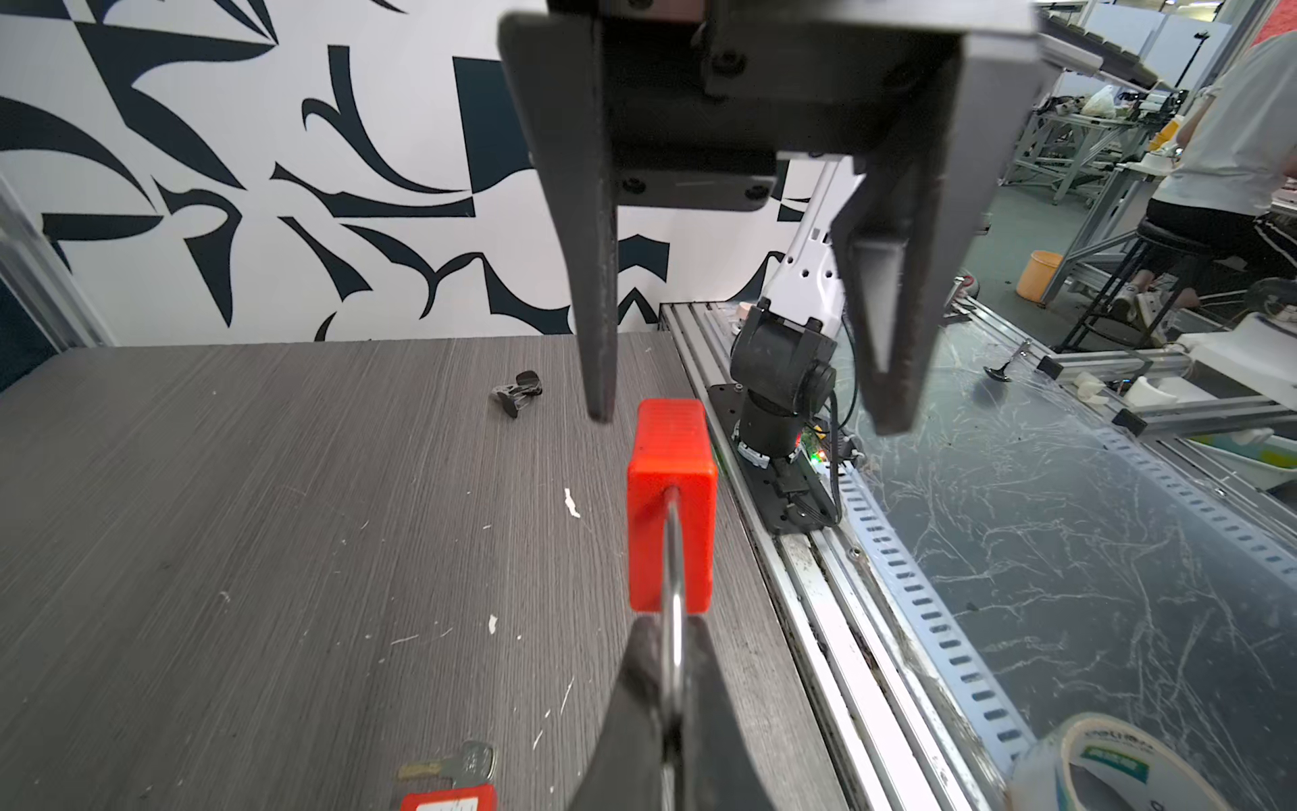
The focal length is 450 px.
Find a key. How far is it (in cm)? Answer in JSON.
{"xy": [470, 767], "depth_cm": 26.1}
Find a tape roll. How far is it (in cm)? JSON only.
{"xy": [1096, 767], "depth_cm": 27.7}
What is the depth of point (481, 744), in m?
0.27
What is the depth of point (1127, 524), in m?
0.44
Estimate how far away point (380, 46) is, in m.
0.48
